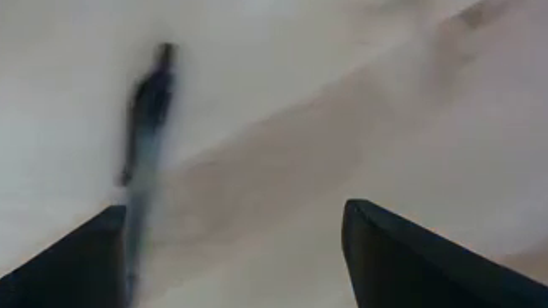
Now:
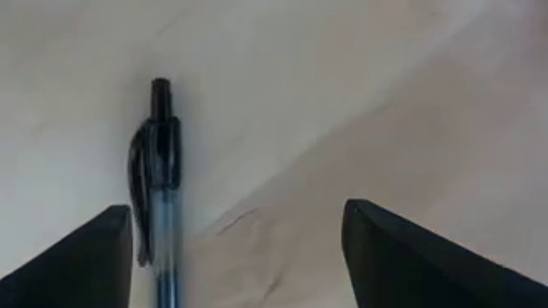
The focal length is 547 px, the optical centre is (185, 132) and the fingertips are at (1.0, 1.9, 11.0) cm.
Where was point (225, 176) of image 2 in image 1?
[196, 130]
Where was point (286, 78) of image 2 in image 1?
[254, 64]
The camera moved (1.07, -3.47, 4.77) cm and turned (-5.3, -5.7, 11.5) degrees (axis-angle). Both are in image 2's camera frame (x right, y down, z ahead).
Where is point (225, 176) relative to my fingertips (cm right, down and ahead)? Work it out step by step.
Same point in image 1: (196, 130)
Lens distortion: small
Without the rotation = (196, 130) rotated by (5.3, 5.7, -11.5) degrees = (245, 72)
Shift in y = 72 − 176 = -104 px
Pixels from centre = 72 − 132 = -60 px
Depth = (focal length × move down − pixels from centre × move ahead) / shift = (547 × (-3.47) − (-60) × 4.77) / (-104) = (-1898.09 − (-286.2)) / (-104) = -1611.89 / (-104) = 15.5 cm
Right of the camera = (x − centre x) × depth / focal length = (225 − 185) × 15.5 / 547 = 1.1 cm
Down from the camera = (y − centre y) × depth / focal length = (176 − 132) × 15.5 / 547 = 1.2 cm
From the fingertips = (right, down, depth) − fingertips = (1.1, 1.2, 15.5) − (1.0, 1.9, 11.0) = (0.1, -0.7, 4.5) cm
If I closed now, would that point be between the fingertips? no
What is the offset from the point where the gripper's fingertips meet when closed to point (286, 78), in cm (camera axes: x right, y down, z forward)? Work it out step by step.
Same point in image 1: (254, 64)
Lens distortion: small
Without the rotation = (254, 64) rotated by (5.3, 5.7, -11.5) degrees = (291, -8)
Shift in y = -8 − 78 = -86 px
Pixels from centre = -8 − 132 = -140 px
Depth = (focal length × move down − pixels from centre × move ahead) / shift = (547 × (-3.47) − (-140) × 4.77) / (-86) = (-1898.09 − (-667.8)) / (-86) = -1230.29 / (-86) = 14.3 cm
Right of the camera = (x − centre x) × depth / focal length = (286 − 185) × 14.3 / 547 = 2.6 cm
Down from the camera = (y − centre y) × depth / focal length = (78 − 132) × 14.3 / 547 = -1.4 cm
From the fingertips = (right, down, depth) − fingertips = (2.6, -1.4, 14.3) − (1.0, 1.9, 11.0) = (1.6, -3.3, 3.3) cm
If I closed now, would that point be between the fingertips? no
